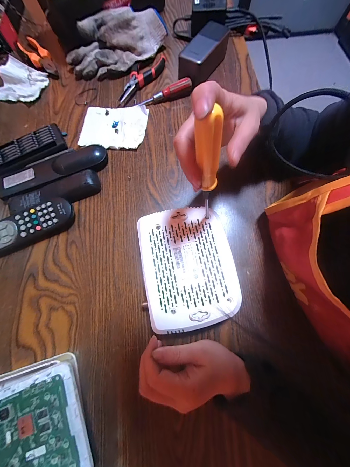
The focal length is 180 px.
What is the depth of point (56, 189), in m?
0.291
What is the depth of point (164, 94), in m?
0.349
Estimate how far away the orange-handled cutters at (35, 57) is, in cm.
40.0
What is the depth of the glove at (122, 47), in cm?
38.5
